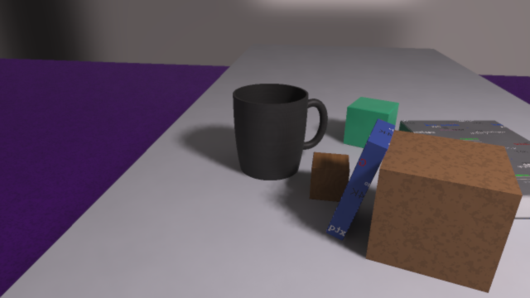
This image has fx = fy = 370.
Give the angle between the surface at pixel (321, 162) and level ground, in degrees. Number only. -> 0
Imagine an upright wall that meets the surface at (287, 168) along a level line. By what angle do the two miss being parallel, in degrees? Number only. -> 9
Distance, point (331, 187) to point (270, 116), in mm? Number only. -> 98
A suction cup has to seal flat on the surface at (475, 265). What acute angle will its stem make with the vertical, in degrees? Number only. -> 90
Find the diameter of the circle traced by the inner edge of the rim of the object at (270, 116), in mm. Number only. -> 81
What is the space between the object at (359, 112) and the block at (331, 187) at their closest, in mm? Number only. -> 109
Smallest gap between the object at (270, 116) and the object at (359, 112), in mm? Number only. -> 58
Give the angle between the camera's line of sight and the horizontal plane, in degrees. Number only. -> 25
